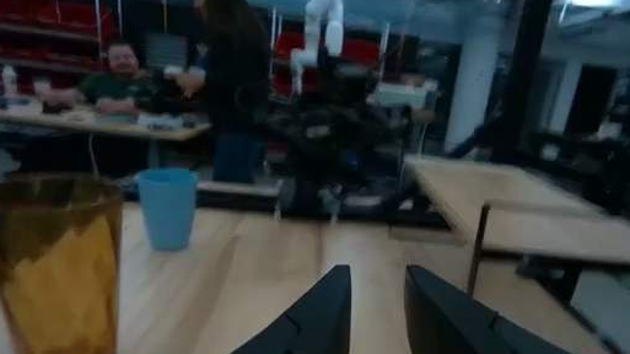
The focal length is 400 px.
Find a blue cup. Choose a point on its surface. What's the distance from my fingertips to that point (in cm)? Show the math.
Where the fingertips would meet: pixel (386, 288), depth ≈ 11.0 cm
Blue cup: pixel (167, 184), depth ≈ 53.3 cm
Ahead = object depth - fingertip depth = 53.3 - 11.0 = 42.3 cm
Right of the fingertips ≈ -25.4 cm
Down from the fingertips ≈ -6.5 cm
Total distance = sqrt(ahead^2 + right^2 + down^2) = sqrt(42.3^2 + (-25.4)^2 + (-6.5)^2) = 49.8 cm
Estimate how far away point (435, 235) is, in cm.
75.6
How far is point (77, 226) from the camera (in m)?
0.266
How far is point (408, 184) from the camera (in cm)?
77.3
